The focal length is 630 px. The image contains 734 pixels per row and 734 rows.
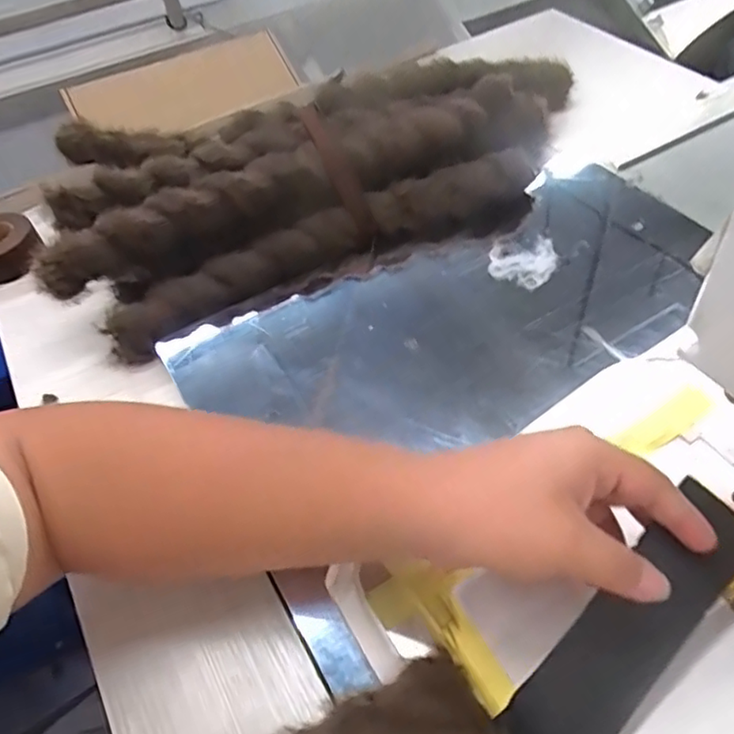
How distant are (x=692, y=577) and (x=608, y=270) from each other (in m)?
0.278

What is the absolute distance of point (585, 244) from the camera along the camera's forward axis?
0.545 metres

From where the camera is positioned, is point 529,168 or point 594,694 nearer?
point 594,694

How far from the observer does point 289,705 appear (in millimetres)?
357

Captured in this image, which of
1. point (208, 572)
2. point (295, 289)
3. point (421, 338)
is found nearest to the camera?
point (208, 572)

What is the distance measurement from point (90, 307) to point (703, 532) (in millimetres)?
493

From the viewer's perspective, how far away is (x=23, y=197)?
27.35 inches

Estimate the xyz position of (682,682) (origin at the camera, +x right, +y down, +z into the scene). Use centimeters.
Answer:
(16.3, 16.4, 32.4)

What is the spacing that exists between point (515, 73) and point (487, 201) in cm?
17.2

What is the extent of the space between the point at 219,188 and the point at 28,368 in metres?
0.232

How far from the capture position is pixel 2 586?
302 millimetres

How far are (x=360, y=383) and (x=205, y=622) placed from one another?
194mm

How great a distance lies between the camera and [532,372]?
0.463 metres

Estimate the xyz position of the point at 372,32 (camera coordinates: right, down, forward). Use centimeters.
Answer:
(1.0, -61.9, 115.9)

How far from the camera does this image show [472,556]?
293 mm

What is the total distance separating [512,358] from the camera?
0.474 meters

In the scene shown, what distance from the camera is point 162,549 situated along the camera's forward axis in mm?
360

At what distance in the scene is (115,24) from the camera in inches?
38.17

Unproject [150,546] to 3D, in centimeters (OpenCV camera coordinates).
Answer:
(-12.5, 10.3, 36.1)

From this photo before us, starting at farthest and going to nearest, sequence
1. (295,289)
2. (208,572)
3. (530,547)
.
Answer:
(295,289) → (208,572) → (530,547)

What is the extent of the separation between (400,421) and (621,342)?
17.8 centimetres

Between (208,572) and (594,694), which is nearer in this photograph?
(594,694)

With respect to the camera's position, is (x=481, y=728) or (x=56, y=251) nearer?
(x=481, y=728)
